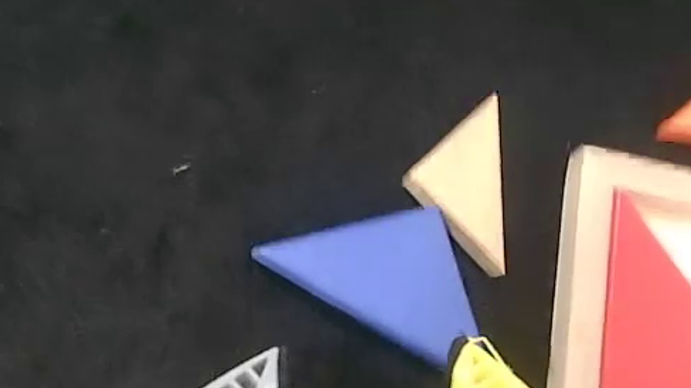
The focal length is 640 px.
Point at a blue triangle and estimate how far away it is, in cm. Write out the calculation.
Pixel: (385, 269)
Opposite edges: (350, 315), (412, 209)
Span in the image = sqrt((412 - 350)**2 + (315 - 209)**2) = 123 px
Physical span ~ 3.0 cm
Depth = focal length * physical span / span in the image = 640 * 3.0 / 123 = 15.6 cm
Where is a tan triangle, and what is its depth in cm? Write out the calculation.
Pixel: (455, 179)
Opposite edges: (405, 188), (500, 184)
Span in the image = sqrt((500 - 405)**2 + (188 - 184)**2) = 95 px
Physical span ~ 2.5 cm
Depth = focal length * physical span / span in the image = 640 * 2.5 / 95 = 16.8 cm
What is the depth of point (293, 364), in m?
0.155
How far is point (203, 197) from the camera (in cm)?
16.0
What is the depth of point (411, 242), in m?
0.158
